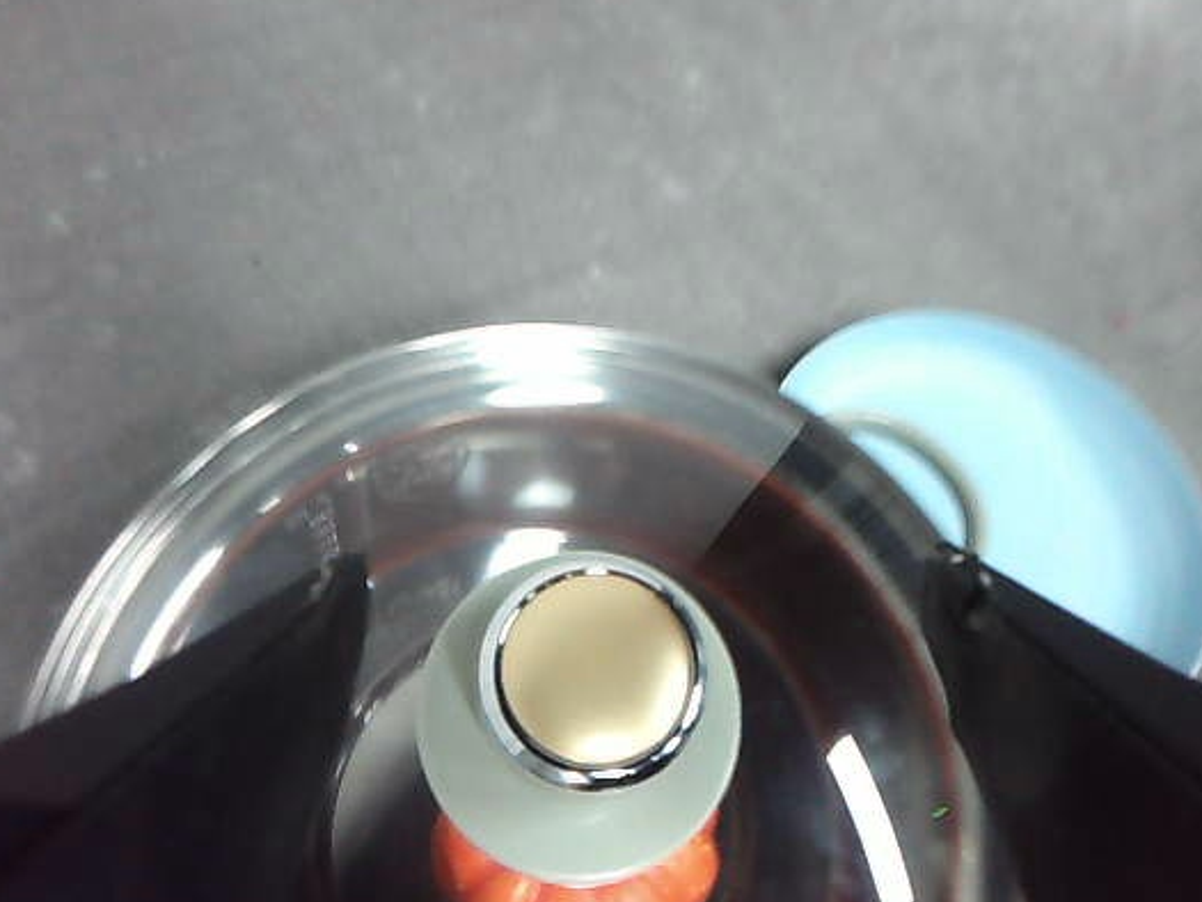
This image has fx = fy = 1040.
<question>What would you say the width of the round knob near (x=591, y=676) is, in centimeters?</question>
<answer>3.9 cm</answer>
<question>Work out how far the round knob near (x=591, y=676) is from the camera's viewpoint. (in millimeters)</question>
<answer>206 mm</answer>
